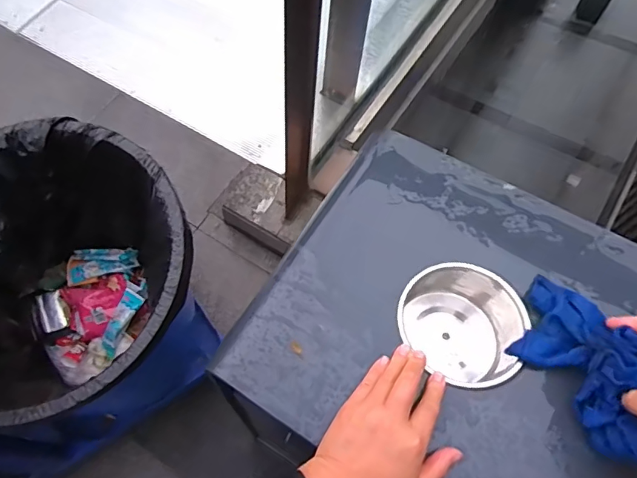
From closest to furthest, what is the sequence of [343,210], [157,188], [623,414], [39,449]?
[623,414], [343,210], [157,188], [39,449]

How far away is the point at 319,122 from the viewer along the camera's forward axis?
1.654 metres

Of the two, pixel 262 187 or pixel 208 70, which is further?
pixel 208 70

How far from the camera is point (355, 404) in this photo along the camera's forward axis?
0.431 meters

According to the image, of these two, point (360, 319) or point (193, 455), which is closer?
point (360, 319)

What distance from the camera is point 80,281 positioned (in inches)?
43.17

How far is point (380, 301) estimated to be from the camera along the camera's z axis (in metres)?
0.500

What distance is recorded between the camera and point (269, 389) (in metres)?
0.455

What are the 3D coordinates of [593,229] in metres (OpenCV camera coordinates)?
(0.288, -0.009, 0.553)

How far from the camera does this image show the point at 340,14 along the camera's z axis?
1461mm

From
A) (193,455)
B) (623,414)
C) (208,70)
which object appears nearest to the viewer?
(623,414)

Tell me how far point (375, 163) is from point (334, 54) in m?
1.030

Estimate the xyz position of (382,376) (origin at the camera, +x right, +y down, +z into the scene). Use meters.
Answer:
(0.057, 0.127, 0.450)

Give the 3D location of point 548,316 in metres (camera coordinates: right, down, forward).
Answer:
(0.218, 0.075, 0.491)

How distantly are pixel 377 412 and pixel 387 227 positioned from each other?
0.677 feet

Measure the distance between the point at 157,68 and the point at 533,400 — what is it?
1.857 m

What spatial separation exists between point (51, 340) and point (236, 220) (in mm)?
613

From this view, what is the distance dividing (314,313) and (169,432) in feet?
3.187

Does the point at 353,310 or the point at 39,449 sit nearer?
the point at 353,310

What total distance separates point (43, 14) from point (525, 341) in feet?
7.073

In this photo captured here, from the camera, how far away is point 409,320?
1.821ft

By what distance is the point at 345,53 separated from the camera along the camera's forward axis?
4.905ft

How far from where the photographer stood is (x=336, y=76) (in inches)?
60.94
